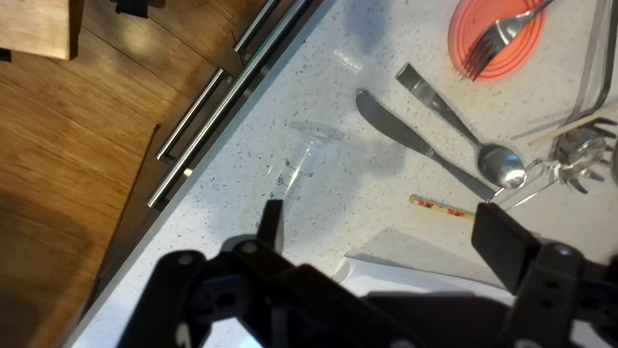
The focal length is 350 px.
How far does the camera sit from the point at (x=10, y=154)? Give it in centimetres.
Along the camera's viewing axis, the point at (x=10, y=154) is 120.8 cm out.
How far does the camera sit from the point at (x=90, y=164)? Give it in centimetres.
Along the camera's viewing axis, the point at (x=90, y=164) is 128.6 cm out.
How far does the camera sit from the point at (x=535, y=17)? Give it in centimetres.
Along the camera's viewing axis, the point at (x=535, y=17) is 31.7 cm out.
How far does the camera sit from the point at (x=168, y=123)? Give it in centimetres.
Along the camera's viewing axis, the point at (x=168, y=123) is 127.6 cm out.
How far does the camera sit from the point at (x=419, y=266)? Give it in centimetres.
Along the camera's viewing axis, the point at (x=419, y=266) is 45.2 cm out.
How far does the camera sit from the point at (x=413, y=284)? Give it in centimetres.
Along the camera's viewing axis, the point at (x=413, y=284) is 41.2 cm out.
